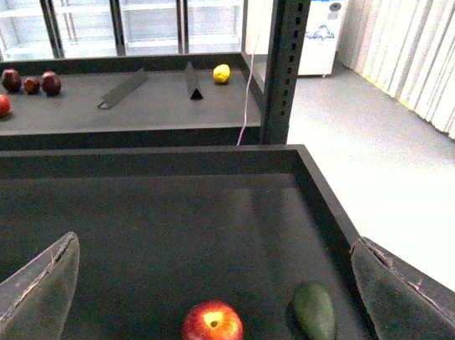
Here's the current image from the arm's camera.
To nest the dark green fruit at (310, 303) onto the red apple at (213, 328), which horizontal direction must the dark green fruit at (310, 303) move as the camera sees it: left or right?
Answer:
left
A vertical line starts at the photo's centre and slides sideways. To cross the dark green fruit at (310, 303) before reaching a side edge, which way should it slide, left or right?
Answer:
right
